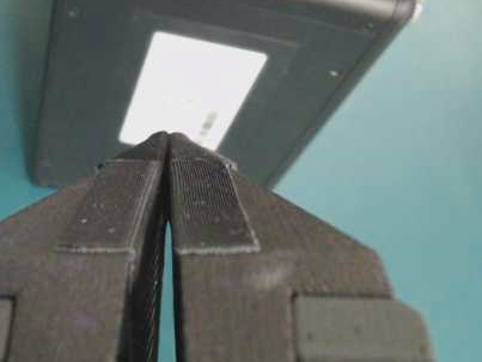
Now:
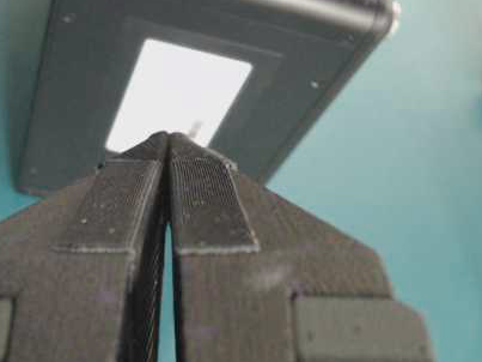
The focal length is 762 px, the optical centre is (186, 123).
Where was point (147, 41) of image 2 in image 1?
[156, 33]
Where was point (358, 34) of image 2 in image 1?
[378, 21]
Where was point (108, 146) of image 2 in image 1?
[121, 139]
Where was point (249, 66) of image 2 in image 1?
[264, 56]
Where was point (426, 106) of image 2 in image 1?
[453, 80]
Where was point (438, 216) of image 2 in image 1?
[466, 195]
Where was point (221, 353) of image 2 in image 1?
on the gripper
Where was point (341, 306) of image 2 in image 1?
on the gripper
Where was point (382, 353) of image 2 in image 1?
on the gripper
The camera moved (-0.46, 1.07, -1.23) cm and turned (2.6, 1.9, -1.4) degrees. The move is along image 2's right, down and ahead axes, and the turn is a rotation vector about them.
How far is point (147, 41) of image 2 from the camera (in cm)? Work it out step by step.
Same point in image 1: (156, 33)
Lens distortion: small
Corrected for the turn = (156, 33) rotated by (-2.6, -1.9, 1.4) degrees = (133, 67)
Parallax in y = 67 - 41 = 26 px
Pixels from centre = 67 - 123 = -56 px
Depth = (focal length · move down - pixels from centre · move ahead) / parallax = (762 · 1.07 - (-56) · (-1.23)) / 26 = (815.34 - 68.88) / 26 = 746.46 / 26 = 28.7 cm
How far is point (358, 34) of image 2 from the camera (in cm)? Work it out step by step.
Same point in image 1: (378, 21)
Lens distortion: small
Corrected for the turn = (378, 21) rotated by (-2.6, -1.9, 1.4) degrees = (352, 61)
Parallax in y = 61 - 34 = 27 px
Pixels from centre = 61 - 123 = -62 px
Depth = (focal length · move down - pixels from centre · move ahead) / parallax = (762 · 1.07 - (-62) · (-1.23)) / 27 = (815.34 - 76.26) / 27 = 739.08 / 27 = 27.4 cm
